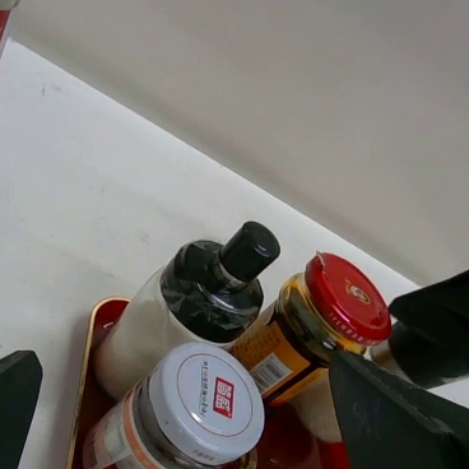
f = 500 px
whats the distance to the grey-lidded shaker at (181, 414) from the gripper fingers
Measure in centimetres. 8.0 centimetres.
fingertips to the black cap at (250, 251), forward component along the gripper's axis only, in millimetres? 99 millimetres.
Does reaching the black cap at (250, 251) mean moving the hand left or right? Right.
